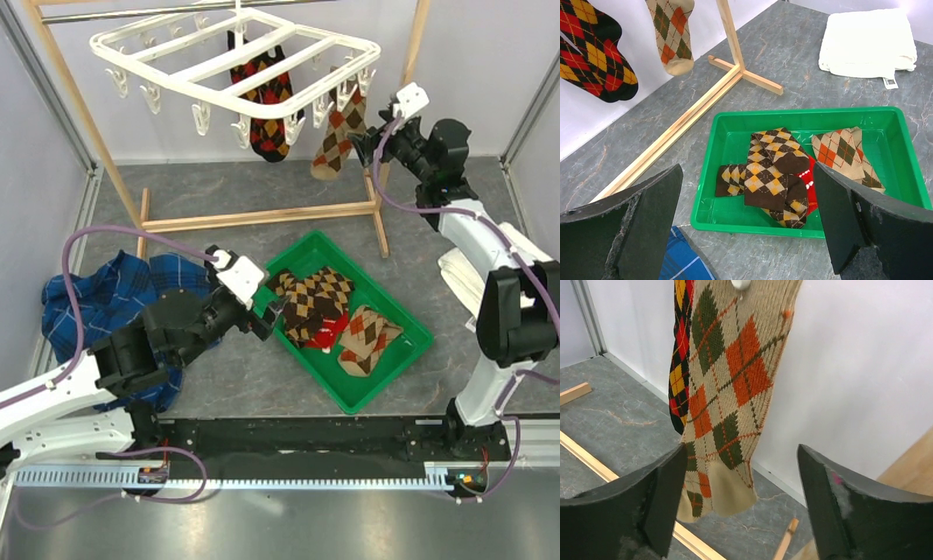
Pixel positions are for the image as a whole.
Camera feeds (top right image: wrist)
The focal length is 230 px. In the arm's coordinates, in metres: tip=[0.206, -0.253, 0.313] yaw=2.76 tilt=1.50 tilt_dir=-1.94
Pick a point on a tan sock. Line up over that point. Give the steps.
Tan sock: at (845, 151)
Spot straight below the gripper: (782, 250)
Error right in the image ≈ 0.135 m
Error up in the image ≈ 0.160 m
Image right, in the arm's axes = (cos(yaw), sin(yaw)) = (cos(2.76), sin(2.76)) = (-0.928, 0.372)
Image up, in the arm's axes = (-sin(yaw), cos(yaw)) = (-0.372, -0.928)
Move = error right × image right + error up × image up = 0.135 × (-0.928, 0.372) + 0.160 × (-0.372, -0.928) = (-0.185, -0.098) m
Target = tip + move = (0.206, -0.253) + (-0.185, -0.098) = (0.021, -0.351) m
Length of the move = √((-0.185)² + (-0.098)²) = 0.209 m
Already lined up (within 0.02 m)? 0.209 ≥ 0.02, so no
